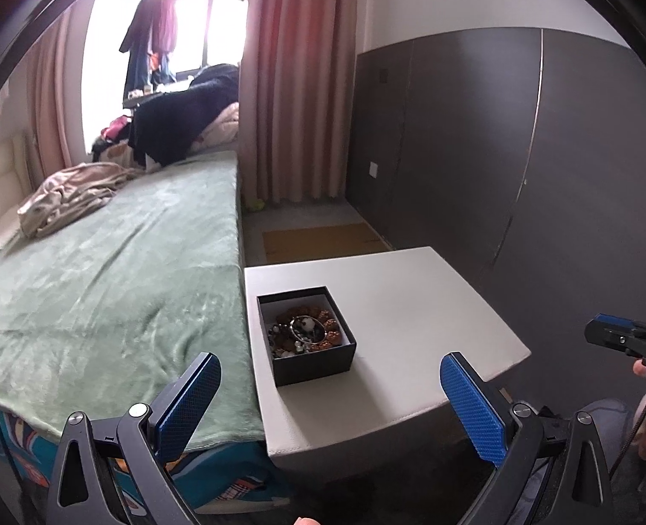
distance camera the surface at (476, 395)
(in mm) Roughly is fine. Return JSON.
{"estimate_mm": 71}
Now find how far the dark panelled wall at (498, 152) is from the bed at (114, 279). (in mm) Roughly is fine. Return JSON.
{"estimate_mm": 1160}
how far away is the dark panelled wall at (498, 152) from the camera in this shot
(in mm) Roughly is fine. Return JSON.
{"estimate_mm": 687}
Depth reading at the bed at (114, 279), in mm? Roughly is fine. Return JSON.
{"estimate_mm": 455}
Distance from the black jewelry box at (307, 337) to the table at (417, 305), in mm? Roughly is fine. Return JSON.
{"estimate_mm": 218}
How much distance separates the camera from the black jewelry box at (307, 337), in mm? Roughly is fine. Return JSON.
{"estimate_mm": 349}
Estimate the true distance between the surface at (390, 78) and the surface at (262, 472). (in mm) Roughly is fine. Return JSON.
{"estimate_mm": 1676}
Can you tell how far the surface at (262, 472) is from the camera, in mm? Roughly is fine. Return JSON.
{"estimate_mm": 257}
